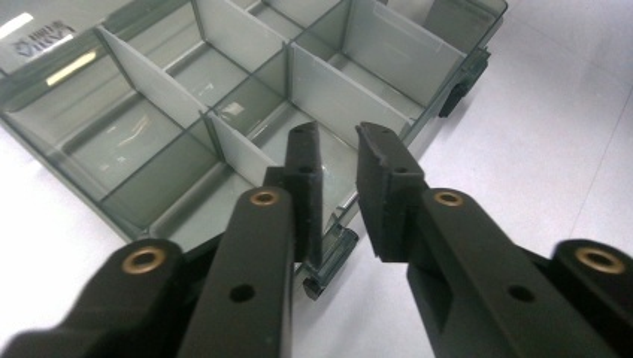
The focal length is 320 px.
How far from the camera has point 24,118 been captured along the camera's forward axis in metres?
0.157

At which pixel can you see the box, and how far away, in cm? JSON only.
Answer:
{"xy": [185, 134], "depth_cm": 11.8}

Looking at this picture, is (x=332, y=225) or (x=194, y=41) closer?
(x=332, y=225)

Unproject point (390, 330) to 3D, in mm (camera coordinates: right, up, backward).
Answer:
(32, -64, -135)

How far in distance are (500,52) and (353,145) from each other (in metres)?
0.127

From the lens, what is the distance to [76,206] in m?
0.143

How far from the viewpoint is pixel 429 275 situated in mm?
68

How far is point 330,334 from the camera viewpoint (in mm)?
132

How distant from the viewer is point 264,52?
155 millimetres

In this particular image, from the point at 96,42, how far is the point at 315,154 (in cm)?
11.8

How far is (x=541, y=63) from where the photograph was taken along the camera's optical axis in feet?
0.681

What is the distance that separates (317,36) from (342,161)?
0.206ft

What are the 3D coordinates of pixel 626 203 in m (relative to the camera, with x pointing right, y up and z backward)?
(0.166, -0.013, -0.171)

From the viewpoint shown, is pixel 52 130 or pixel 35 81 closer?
pixel 35 81

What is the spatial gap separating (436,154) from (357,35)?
7.7 cm

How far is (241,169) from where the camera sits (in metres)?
0.146

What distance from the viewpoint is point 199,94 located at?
0.172 m

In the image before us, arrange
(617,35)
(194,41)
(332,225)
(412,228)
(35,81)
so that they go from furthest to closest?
1. (617,35)
2. (194,41)
3. (35,81)
4. (332,225)
5. (412,228)
